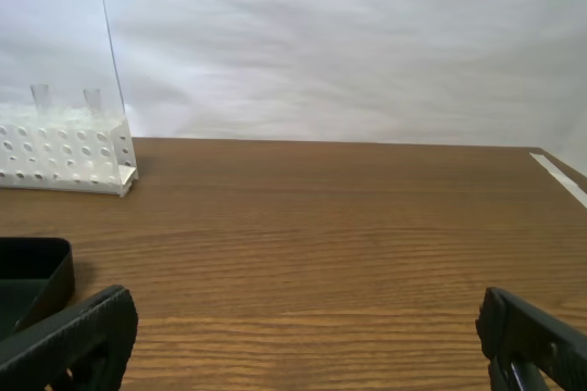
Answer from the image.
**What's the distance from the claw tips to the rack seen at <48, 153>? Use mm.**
around 447 millimetres

